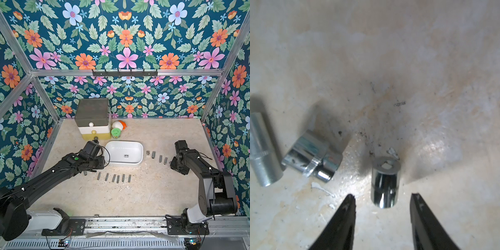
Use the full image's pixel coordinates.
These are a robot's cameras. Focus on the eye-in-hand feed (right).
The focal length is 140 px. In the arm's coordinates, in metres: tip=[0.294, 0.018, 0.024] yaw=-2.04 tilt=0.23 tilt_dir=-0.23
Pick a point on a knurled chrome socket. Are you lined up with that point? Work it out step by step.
Knurled chrome socket: pixel (314, 158)
Where the gripper would land: (378, 202)
Gap right in the picture ≈ -0.040 m
Gap up in the picture ≈ 0.032 m
Picture right, in the arm's axes = (cos(yaw), sin(yaw)) = (cos(-2.04), sin(-2.04)) = (-0.452, -0.892)
Picture up, in the arm's axes = (-sin(yaw), cos(yaw)) = (0.892, -0.452)
Move = gap right × picture right + gap up × picture up = -0.040 × (-0.452, -0.892) + 0.032 × (0.892, -0.452) = (0.047, 0.021) m
Target = tip + move = (0.294, 0.018) + (0.047, 0.021) = (0.341, 0.039) m
Length of the move = √(0.047² + 0.021²) = 0.051 m
Lined up (within 0.02 m)? 0.051 ≥ 0.02, so no
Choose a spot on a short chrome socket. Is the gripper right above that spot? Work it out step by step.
Short chrome socket: pixel (385, 181)
Where the gripper would land: (378, 202)
Gap right in the picture ≈ 0.005 m
Gap up in the picture ≈ 0.017 m
Picture right, in the arm's axes = (cos(yaw), sin(yaw)) = (cos(-2.04), sin(-2.04)) = (-0.452, -0.892)
Picture up, in the arm's axes = (-sin(yaw), cos(yaw)) = (0.892, -0.452)
Move = gap right × picture right + gap up × picture up = 0.005 × (-0.452, -0.892) + 0.017 × (0.892, -0.452) = (0.013, -0.012) m
Target = tip + move = (0.294, 0.018) + (0.013, -0.012) = (0.307, 0.006) m
Length of the move = √(0.013² + (-0.012)²) = 0.018 m
Lined up (within 0.02 m)? 0.018 < 0.02, so yes
